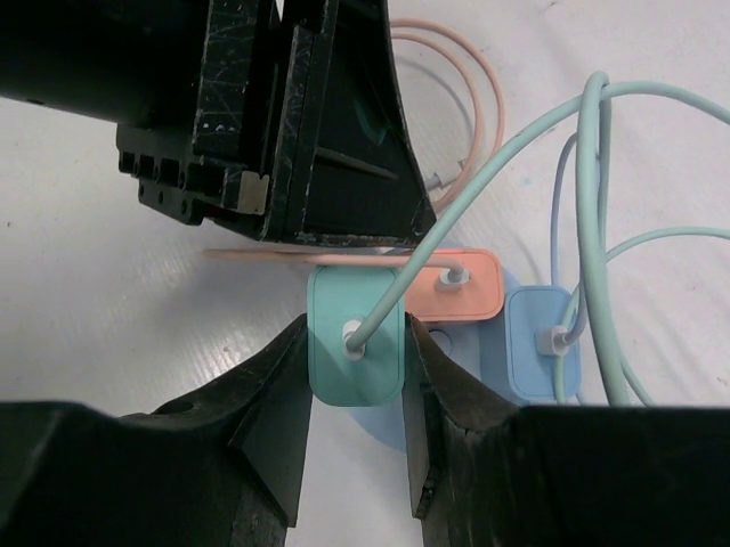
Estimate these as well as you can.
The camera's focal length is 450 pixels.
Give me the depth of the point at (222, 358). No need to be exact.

233 mm.

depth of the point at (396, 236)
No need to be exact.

158 mm.

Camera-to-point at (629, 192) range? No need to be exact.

254 mm.

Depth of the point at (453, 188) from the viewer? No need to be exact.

251 mm.

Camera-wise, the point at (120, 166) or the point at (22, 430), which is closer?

The point at (22, 430).

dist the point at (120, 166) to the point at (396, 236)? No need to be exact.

93 mm.

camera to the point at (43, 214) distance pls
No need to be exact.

248 mm.

